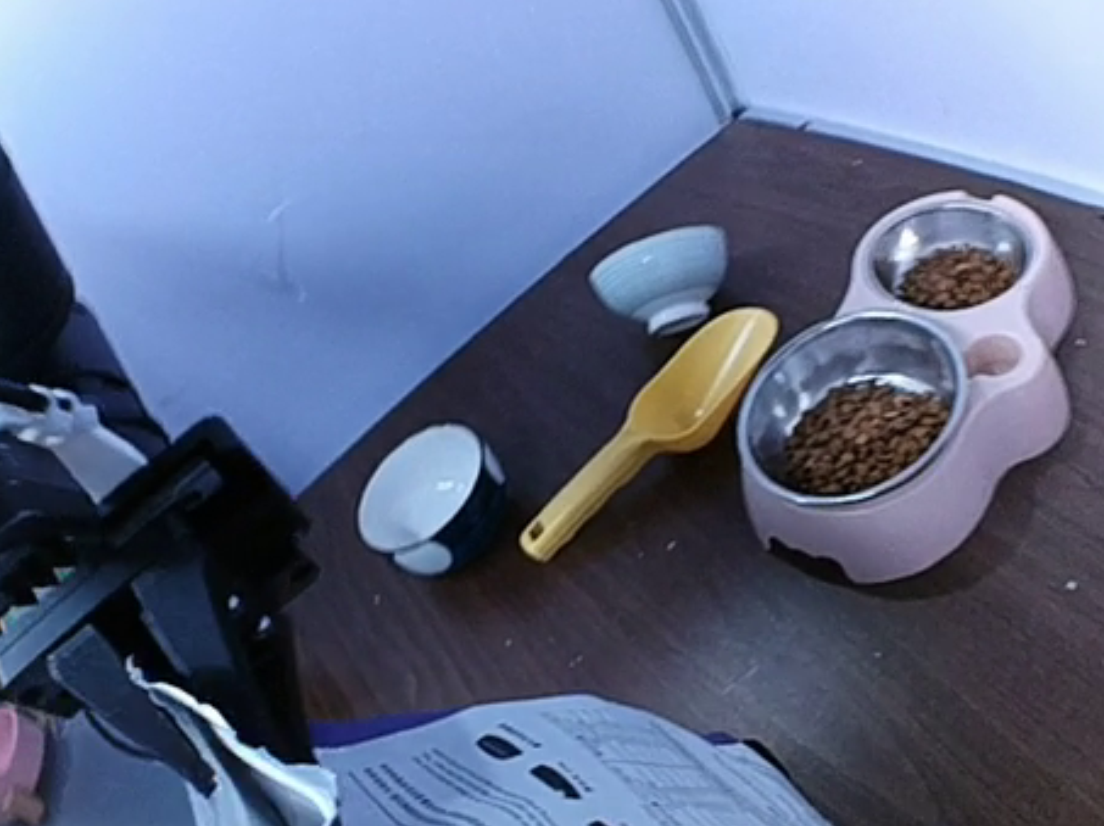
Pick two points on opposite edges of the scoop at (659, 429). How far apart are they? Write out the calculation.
True span ≈ 23.3 cm
Edges: (533, 556), (774, 315)
Span in pixels = √((774 − 533)² + (556 − 315)²) = 341 px
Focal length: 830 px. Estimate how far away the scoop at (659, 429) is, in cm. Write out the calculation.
Depth = focal length × true span / span in pixels = 830 × 23.3 / 341 = 56.7 cm
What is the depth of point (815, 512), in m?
0.434
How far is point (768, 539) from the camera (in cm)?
48.2
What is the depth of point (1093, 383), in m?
0.448
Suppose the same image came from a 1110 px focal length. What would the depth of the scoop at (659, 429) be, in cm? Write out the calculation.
Depth = focal length × true span / span in pixels = 1110 × 23.3 / 341 = 75.8 cm
